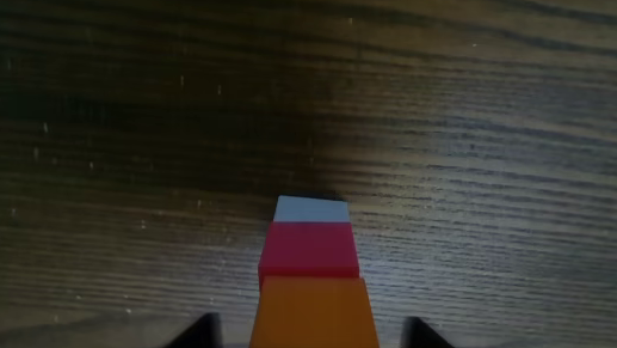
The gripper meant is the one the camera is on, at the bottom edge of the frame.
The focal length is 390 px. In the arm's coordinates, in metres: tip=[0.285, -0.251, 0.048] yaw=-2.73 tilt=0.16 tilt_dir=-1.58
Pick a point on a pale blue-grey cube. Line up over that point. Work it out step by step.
Pale blue-grey cube: at (313, 209)
Going straight down, the gripper lands at: (306, 339)
Error right in the picture ≈ 0.003 m
Error up in the picture ≈ 0.016 m
Picture right, in the arm's axes = (cos(yaw), sin(yaw)) = (cos(-2.73), sin(-2.73)) = (-0.916, -0.400)
Picture up, in the arm's axes = (-sin(yaw), cos(yaw)) = (0.400, -0.916)
Move = error right × picture right + error up × picture up = 0.003 × (-0.916, -0.400) + 0.016 × (0.400, -0.916) = (0.004, -0.016) m
New position = tip + move = (0.285, -0.251) + (0.004, -0.016) = (0.289, -0.267) m
Distance to move = √(0.004² + (-0.016)²) = 0.016 m
Lined up already (within 0.02 m)? 0.016 < 0.02, so yes
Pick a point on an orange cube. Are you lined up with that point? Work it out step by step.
Orange cube: at (314, 346)
Going straight down, the gripper lands at: (306, 339)
Error right in the picture ≈ 0.002 m
Error up in the picture ≈ 0.012 m
Picture right, in the arm's axes = (cos(yaw), sin(yaw)) = (cos(-2.73), sin(-2.73)) = (-0.916, -0.400)
Picture up, in the arm's axes = (-sin(yaw), cos(yaw)) = (0.400, -0.916)
Move = error right × picture right + error up × picture up = 0.002 × (-0.916, -0.400) + 0.012 × (0.400, -0.916) = (0.003, -0.012) m
New position = tip + move = (0.285, -0.251) + (0.003, -0.012) = (0.288, -0.263) m
Distance to move = √(0.003² + (-0.012)²) = 0.012 m
Lined up (within 0.02 m)? 0.012 < 0.02, so yes
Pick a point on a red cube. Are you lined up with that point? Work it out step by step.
Red cube: at (308, 249)
Going straight down, the gripper lands at: (306, 339)
Error right in the picture ≈ 0.001 m
Error up in the picture ≈ 0.017 m
Picture right, in the arm's axes = (cos(yaw), sin(yaw)) = (cos(-2.73), sin(-2.73)) = (-0.916, -0.400)
Picture up, in the arm's axes = (-sin(yaw), cos(yaw)) = (0.400, -0.916)
Move = error right × picture right + error up × picture up = 0.001 × (-0.916, -0.400) + 0.017 × (0.400, -0.916) = (0.006, -0.016) m
New position = tip + move = (0.285, -0.251) + (0.006, -0.016) = (0.291, -0.267) m
Distance to move = √(0.006² + (-0.016)²) = 0.017 m
Lined up (within 0.02 m)? 0.017 < 0.02, so yes
